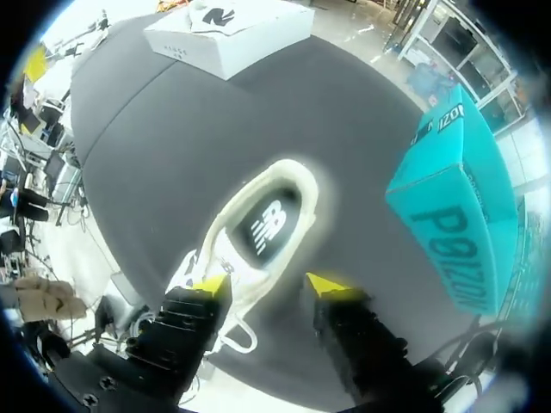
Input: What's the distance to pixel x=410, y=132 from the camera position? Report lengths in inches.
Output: 10.6 inches.
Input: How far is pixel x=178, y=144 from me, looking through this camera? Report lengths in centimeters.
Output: 26.4 centimeters.
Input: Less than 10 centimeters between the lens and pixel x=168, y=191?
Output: No.
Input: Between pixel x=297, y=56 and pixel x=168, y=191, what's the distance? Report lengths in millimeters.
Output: 383 millimeters.
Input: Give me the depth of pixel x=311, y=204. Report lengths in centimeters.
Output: 14.7 centimeters.
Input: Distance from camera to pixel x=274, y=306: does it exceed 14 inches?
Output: No.
